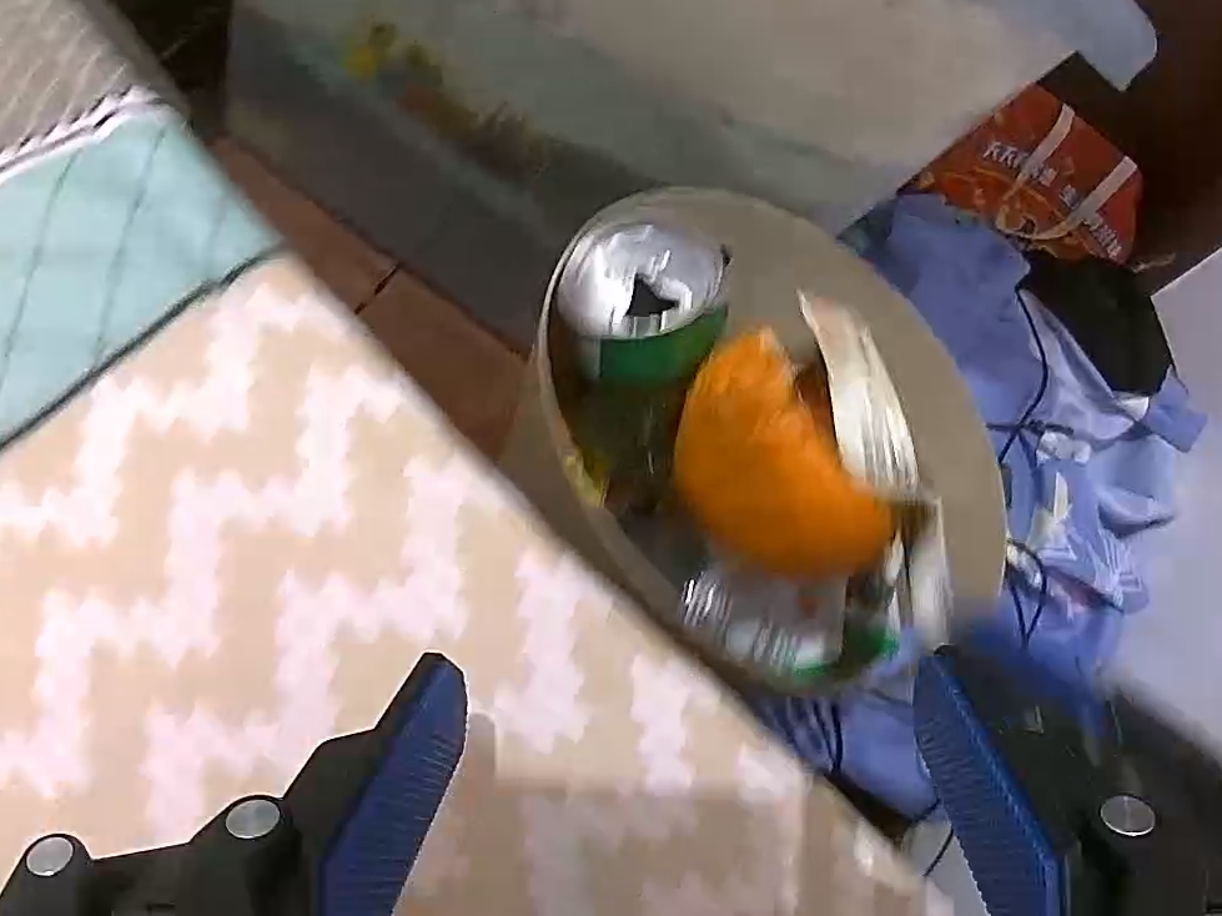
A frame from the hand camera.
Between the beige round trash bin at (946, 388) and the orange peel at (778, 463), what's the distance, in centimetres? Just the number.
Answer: 16.2
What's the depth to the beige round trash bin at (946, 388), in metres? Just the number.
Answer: 0.338
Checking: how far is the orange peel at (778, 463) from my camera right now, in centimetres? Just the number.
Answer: 21.1
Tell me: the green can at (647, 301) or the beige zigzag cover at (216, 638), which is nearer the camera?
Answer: beige zigzag cover
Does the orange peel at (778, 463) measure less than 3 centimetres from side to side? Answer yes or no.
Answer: no
